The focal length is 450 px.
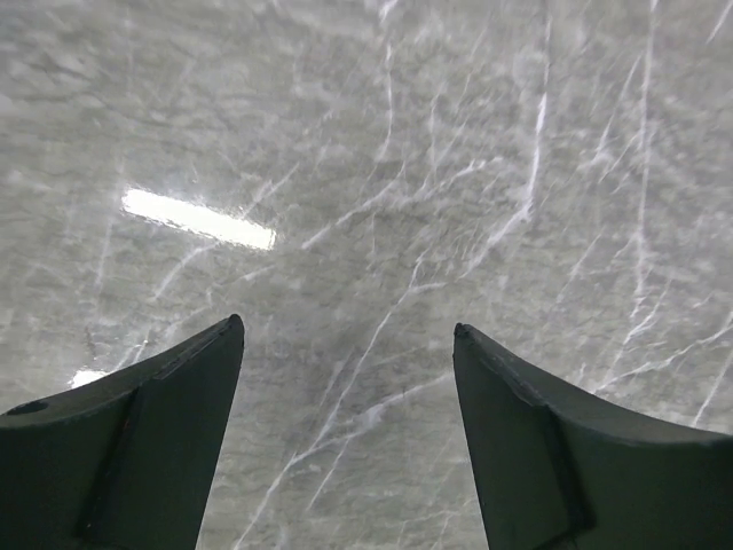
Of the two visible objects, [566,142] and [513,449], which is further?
[566,142]

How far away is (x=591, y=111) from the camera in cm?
36.5

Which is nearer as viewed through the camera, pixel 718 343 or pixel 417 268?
pixel 417 268

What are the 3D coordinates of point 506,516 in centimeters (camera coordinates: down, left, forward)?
(5.1, -3.0, 9.5)

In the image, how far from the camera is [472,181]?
341 millimetres

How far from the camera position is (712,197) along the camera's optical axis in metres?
0.398

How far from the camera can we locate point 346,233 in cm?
31.8

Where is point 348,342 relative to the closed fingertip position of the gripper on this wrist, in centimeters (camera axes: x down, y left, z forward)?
(2.8, 0.6, 17.1)

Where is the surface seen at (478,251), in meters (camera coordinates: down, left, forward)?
(-0.020, -0.087, 0.343)

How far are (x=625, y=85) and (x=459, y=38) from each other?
0.503 ft

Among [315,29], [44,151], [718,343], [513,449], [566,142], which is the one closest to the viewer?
[513,449]

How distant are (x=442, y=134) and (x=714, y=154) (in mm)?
262

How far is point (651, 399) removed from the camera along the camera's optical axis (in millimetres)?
385

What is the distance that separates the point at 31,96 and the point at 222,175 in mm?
120

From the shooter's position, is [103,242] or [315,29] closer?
[103,242]

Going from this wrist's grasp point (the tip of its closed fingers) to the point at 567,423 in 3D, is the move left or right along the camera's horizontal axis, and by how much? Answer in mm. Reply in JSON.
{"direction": "right", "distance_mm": 37}

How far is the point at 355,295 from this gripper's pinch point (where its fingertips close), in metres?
0.171

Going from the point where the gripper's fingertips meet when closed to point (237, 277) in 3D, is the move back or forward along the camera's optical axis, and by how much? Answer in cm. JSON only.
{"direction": "forward", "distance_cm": 15.2}

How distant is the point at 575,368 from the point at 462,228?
15.2 cm

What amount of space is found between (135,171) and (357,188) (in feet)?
0.478

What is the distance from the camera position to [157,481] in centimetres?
9.1

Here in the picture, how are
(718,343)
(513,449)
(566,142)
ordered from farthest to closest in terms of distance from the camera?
1. (718,343)
2. (566,142)
3. (513,449)

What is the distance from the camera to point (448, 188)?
0.336 metres

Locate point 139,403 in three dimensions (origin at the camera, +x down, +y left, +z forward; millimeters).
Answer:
(23, 42, 83)

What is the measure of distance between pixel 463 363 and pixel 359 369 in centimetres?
19.3

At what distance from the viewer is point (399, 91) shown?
32.5 cm

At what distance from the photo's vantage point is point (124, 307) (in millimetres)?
284
